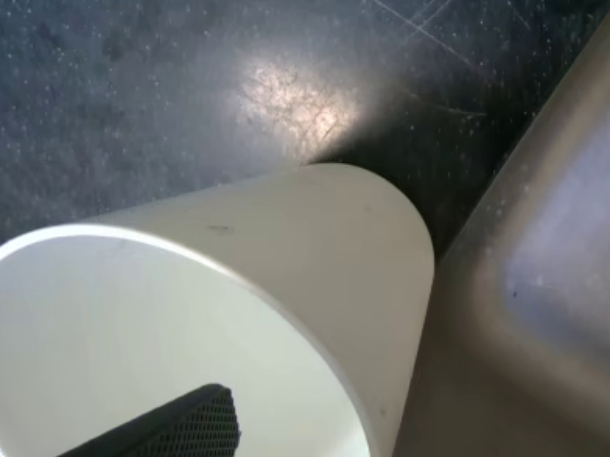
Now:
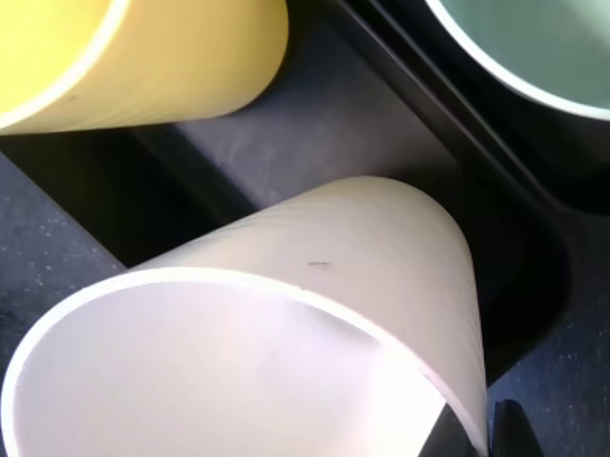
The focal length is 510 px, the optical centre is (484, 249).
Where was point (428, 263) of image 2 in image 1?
moved
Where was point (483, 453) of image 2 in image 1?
on the gripper
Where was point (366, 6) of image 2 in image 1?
out of view
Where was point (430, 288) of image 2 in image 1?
moved
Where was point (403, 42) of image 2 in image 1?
out of view
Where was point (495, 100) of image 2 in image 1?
out of view
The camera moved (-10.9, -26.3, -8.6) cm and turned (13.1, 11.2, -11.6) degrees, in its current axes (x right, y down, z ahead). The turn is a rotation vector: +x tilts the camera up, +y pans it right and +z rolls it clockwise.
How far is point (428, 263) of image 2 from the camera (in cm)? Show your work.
In image 1: it moved, so can't triangulate
Estimated depth ≈ 11.3 cm
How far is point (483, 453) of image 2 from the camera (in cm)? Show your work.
In image 1: it moves with the camera, so can't triangulate
Estimated depth ≈ 7.6 cm
